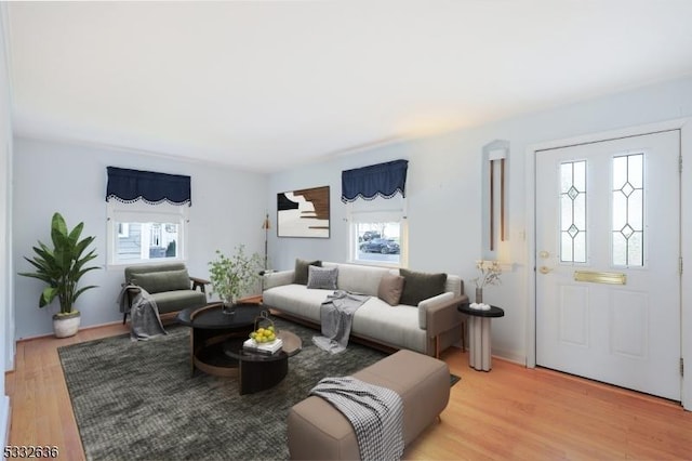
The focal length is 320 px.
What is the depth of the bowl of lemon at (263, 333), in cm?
261.3
